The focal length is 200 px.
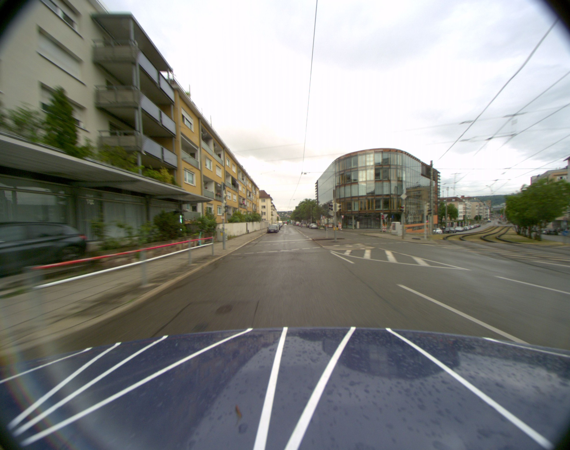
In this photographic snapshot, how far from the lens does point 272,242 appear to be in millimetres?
18307

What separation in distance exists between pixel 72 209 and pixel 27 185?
1.52 metres

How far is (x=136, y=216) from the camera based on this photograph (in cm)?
1250

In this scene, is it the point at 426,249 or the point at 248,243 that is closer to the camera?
the point at 426,249

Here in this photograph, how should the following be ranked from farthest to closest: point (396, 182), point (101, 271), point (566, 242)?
point (396, 182) → point (566, 242) → point (101, 271)

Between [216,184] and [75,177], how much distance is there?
22.2 meters

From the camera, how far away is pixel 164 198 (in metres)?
12.9

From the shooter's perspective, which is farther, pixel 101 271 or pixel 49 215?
pixel 49 215

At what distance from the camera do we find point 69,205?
8404mm

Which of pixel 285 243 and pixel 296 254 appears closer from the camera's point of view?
pixel 296 254

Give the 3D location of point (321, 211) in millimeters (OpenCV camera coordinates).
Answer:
(9052, -3946, 51232)

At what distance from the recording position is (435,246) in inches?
516

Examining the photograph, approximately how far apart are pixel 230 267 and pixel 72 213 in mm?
7144

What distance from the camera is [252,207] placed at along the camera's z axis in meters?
57.4

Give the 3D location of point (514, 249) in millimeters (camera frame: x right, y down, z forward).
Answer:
(13660, 1359, 11964)

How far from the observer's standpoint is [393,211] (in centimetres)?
4252

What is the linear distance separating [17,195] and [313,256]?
11177 millimetres

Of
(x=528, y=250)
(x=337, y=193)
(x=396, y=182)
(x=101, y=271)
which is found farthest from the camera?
(x=337, y=193)

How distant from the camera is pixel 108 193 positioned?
1033 cm

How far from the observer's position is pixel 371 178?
4719cm

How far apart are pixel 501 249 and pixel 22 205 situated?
76.2 ft

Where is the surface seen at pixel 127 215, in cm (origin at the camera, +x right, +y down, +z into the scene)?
(-936, -68, 1182)

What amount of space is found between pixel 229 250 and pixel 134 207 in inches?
249
